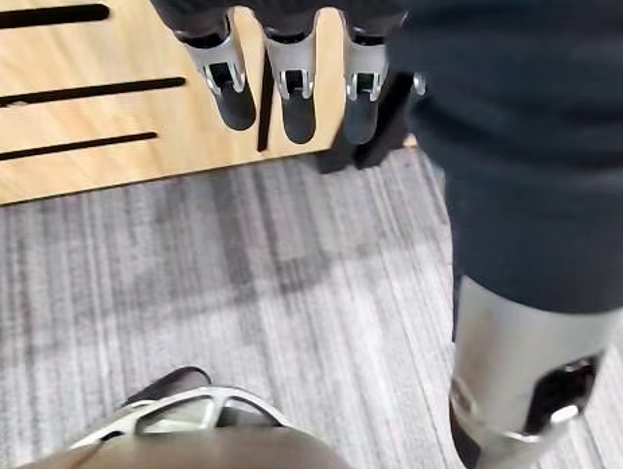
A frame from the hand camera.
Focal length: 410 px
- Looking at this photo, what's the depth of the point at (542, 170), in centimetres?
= 5.6
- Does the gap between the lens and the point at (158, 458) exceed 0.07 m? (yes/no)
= Yes
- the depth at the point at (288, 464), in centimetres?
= 15.7
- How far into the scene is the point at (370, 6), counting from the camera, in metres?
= 0.089
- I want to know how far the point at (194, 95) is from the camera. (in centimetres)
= 44.5
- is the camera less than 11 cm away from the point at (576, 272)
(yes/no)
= Yes
